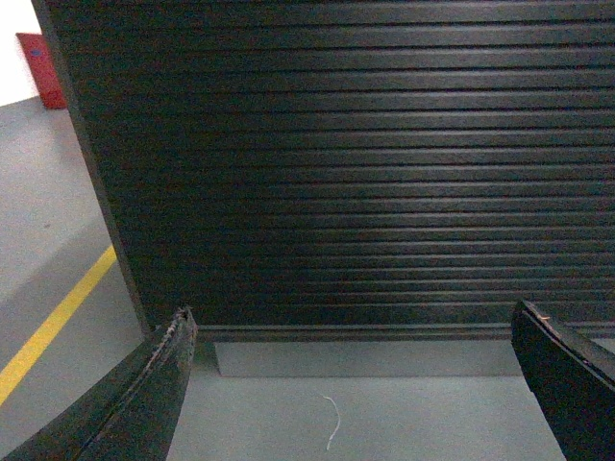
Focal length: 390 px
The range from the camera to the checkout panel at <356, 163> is 49 centimeters.
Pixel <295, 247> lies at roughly 55 centimeters from the camera.
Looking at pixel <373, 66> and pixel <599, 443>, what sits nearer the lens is pixel <599, 443>.
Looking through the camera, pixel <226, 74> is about 44 centimeters away.
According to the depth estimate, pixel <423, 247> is 55 centimeters from the camera.
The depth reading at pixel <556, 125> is 46 centimeters.
